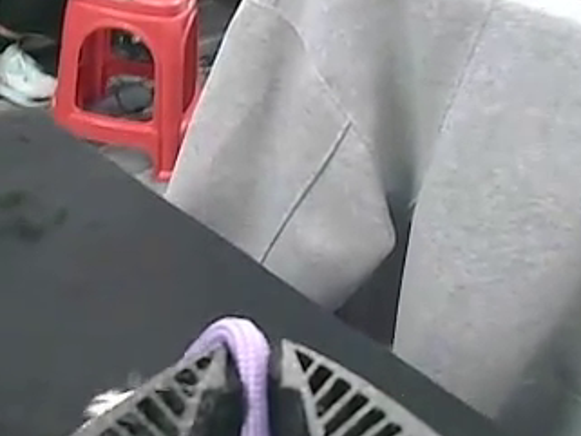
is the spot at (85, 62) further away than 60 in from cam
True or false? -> True.
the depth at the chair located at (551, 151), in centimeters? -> 61.0
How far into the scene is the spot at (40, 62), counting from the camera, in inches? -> 89.1
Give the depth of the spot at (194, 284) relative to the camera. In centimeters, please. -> 64.6
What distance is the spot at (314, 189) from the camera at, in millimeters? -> 754
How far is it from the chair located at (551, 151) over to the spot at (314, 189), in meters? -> 0.227
